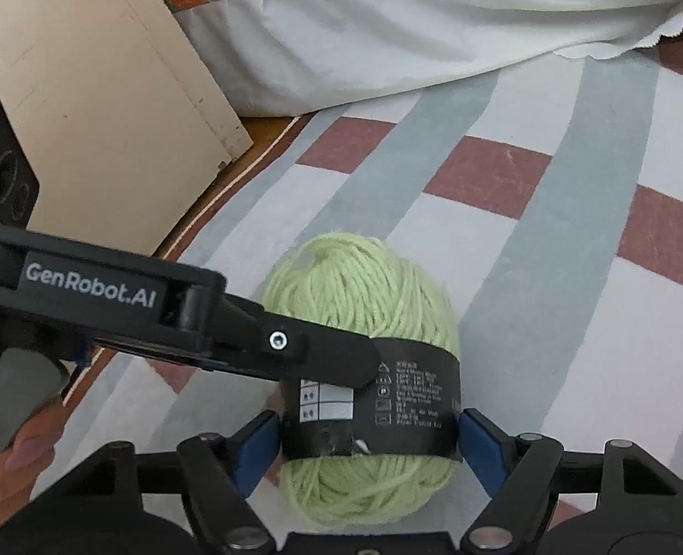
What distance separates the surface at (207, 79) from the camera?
34.2 cm
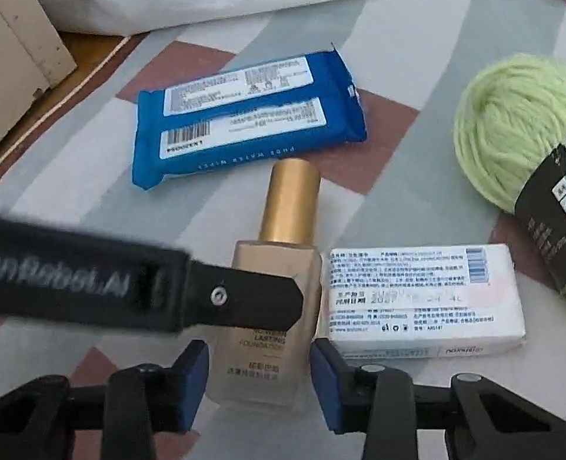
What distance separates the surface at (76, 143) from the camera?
27.8 cm
